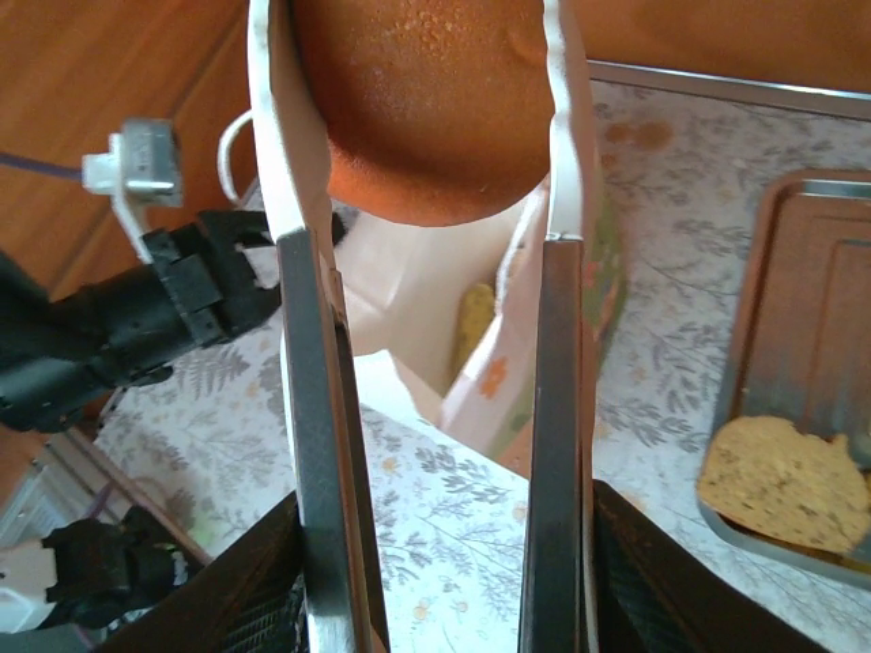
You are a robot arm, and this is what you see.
If the robot grabbed at the view's centre and missed the tan toy bread slice near (784, 483), which way should the next attempt move, left or right?
right
Sorting objects by depth in ascending order, with depth measured from the camera, which comes first, the tan toy bread slice near (784, 483) or the round orange-brown bun near (430, 91)?
the round orange-brown bun
Assuming the lens faces north, is the round orange-brown bun near (430, 91) east or west of the tan toy bread slice near (784, 483)?
west
In a depth visualization where nearer surfaces are drawn brighter, which would appear darker, the round orange-brown bun near (430, 91) or the tan toy bread slice near (784, 483)?
the tan toy bread slice
